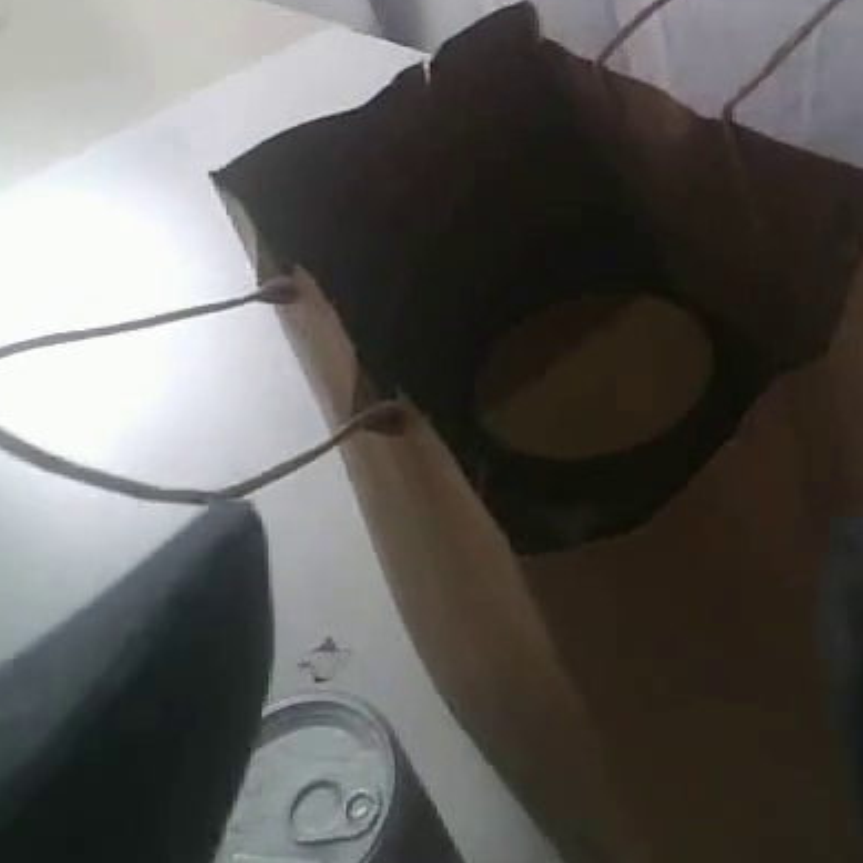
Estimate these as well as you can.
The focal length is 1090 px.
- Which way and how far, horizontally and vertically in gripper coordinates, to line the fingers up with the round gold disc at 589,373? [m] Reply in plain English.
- Shift 0.021 m to the right and 0.101 m down.
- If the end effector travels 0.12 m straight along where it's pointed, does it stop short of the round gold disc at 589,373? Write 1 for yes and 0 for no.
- 1
